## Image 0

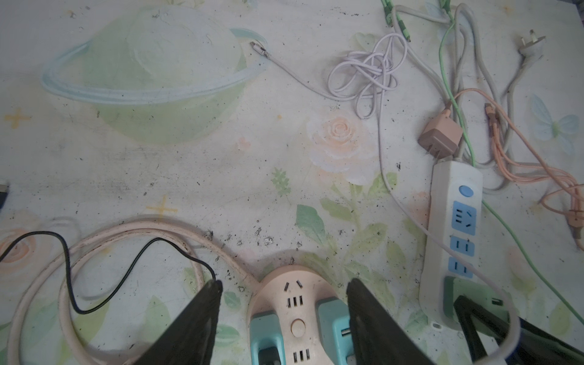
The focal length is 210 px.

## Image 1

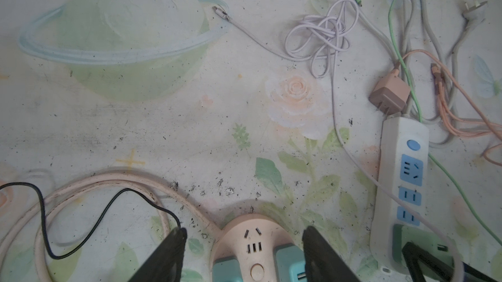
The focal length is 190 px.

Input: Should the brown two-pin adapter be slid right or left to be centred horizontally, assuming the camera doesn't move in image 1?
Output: left
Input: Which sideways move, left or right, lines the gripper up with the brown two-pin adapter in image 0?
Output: right
